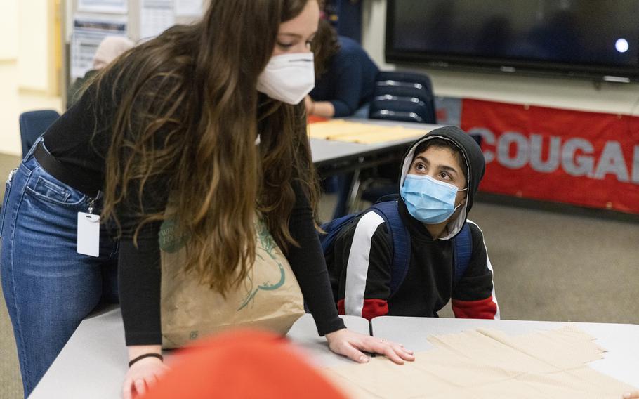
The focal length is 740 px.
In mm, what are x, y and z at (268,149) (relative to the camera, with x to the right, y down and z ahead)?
(-91, -90, 1334)

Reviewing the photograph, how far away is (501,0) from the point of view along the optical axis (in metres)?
5.64

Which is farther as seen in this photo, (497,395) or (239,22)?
(497,395)

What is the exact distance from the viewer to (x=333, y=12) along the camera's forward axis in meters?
6.06

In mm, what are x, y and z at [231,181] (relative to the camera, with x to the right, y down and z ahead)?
(-140, -28, 1180)

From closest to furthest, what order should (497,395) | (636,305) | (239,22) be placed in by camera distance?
(239,22) < (497,395) < (636,305)

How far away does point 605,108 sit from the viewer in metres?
5.41

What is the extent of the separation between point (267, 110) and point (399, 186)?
0.86 metres

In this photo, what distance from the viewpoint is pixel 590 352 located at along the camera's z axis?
150 centimetres

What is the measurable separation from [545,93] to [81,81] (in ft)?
11.1

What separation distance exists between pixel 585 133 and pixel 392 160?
2.28 meters

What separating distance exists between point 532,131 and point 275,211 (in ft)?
15.3

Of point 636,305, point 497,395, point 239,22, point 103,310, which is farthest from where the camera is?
point 636,305

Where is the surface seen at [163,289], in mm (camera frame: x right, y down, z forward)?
(-271, 156, 1290)

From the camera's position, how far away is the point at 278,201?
138 centimetres

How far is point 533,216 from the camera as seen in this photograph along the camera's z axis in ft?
18.4

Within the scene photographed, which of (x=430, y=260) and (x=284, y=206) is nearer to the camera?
(x=284, y=206)

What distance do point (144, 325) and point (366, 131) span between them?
2.82 meters

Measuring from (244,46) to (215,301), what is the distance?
0.46 m

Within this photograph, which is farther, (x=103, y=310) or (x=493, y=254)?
(x=493, y=254)

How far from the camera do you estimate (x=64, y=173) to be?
1.33 m

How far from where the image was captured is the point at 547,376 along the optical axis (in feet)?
4.53

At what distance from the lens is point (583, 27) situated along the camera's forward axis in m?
5.37
